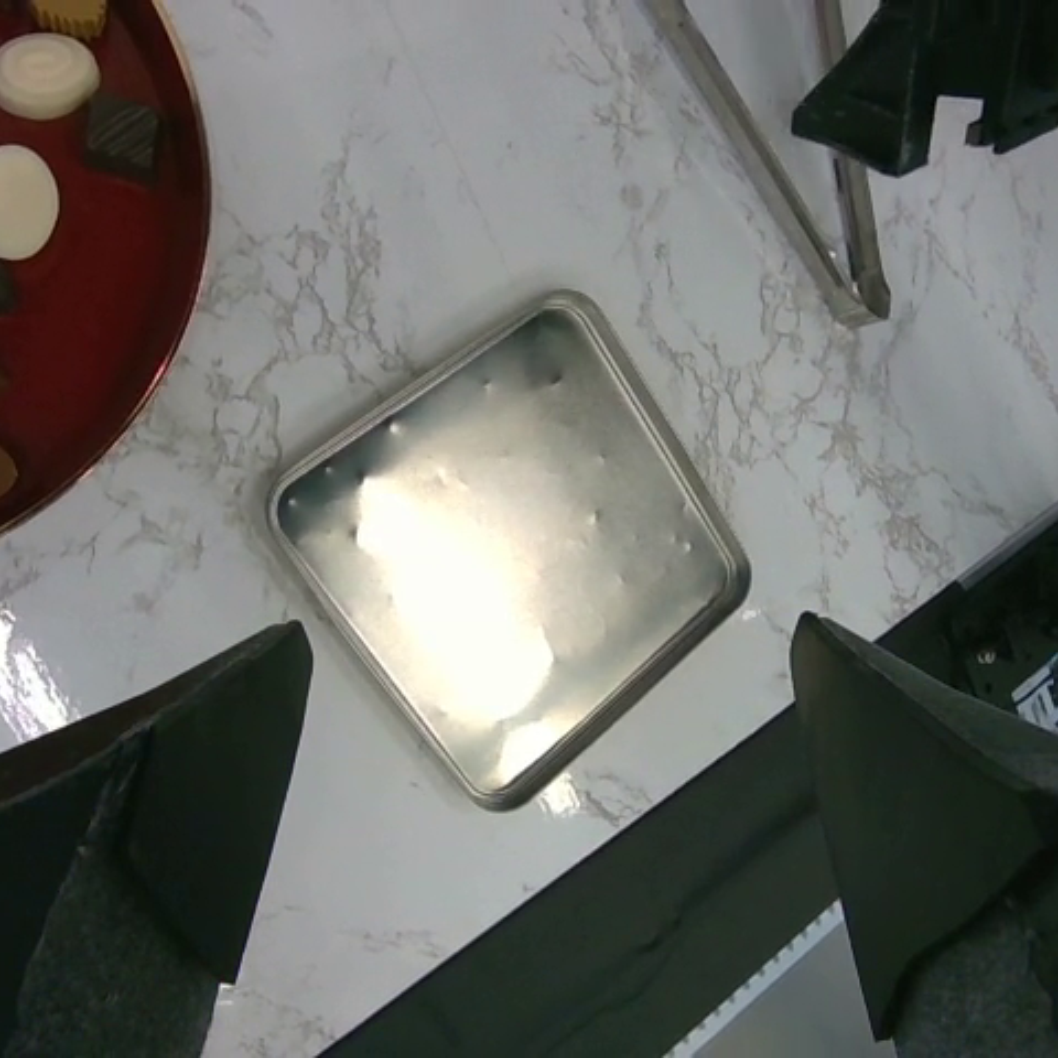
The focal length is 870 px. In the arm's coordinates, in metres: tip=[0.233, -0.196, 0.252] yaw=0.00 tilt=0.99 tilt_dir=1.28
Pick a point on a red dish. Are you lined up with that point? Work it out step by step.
Red dish: at (146, 287)
Where the gripper would land if lowered vertically: (325, 602)
Gap right in the picture ≈ -0.072 m
Gap up in the picture ≈ 0.124 m
Picture right, in the arm's axes = (cos(yaw), sin(yaw)) = (cos(0.00), sin(0.00)) = (1.000, 0.000)
Picture up, in the arm's axes = (-sin(yaw), cos(yaw)) = (0.000, 1.000)
Move = gap right × picture right + gap up × picture up = -0.072 × (1.000, 0.000) + 0.124 × (0.000, 1.000) = (-0.072, 0.124) m
New position = tip + move = (0.233, -0.196) + (-0.072, 0.124) = (0.161, -0.072) m
Length of the move = √((-0.072)² + 0.124²) = 0.143 m
Lined up (within 0.02 m)? 0.143 ≥ 0.02, so no
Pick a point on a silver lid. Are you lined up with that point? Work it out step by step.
Silver lid: at (499, 552)
Where the gripper would land if lowered vertically: (325, 602)
Gap right in the picture ≈ 0.079 m
Gap up in the picture ≈ 0.023 m
Picture right, in the arm's axes = (cos(yaw), sin(yaw)) = (cos(0.00), sin(0.00)) = (1.000, 0.000)
Picture up, in the arm's axes = (-sin(yaw), cos(yaw)) = (0.000, 1.000)
Move = gap right × picture right + gap up × picture up = 0.079 × (1.000, 0.000) + 0.023 × (0.000, 1.000) = (0.079, 0.023) m
New position = tip + move = (0.233, -0.196) + (0.079, 0.023) = (0.312, -0.173) m
Length of the move = √(0.079² + 0.023²) = 0.082 m
Lined up (within 0.02 m)? 0.082 ≥ 0.02, so no
